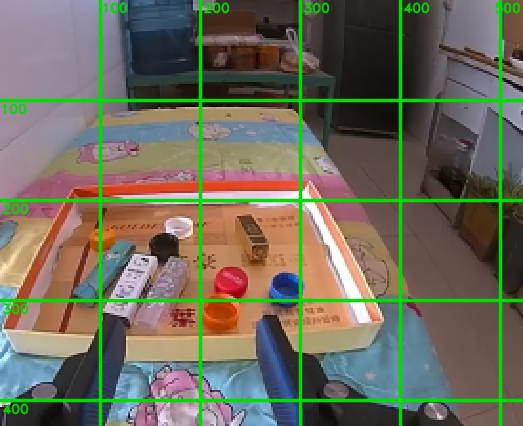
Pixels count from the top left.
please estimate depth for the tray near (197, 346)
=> Approximately 227 mm
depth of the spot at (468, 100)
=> Approximately 1266 mm
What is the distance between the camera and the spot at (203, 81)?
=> Approximately 1236 mm
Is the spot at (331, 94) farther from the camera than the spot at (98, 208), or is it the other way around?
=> The spot at (331, 94)
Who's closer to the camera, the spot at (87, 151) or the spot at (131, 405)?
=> The spot at (131, 405)
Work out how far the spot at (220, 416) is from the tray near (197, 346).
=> Approximately 53 mm
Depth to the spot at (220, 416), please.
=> Approximately 204 mm
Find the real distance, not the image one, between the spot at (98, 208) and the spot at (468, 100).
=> Approximately 1502 mm
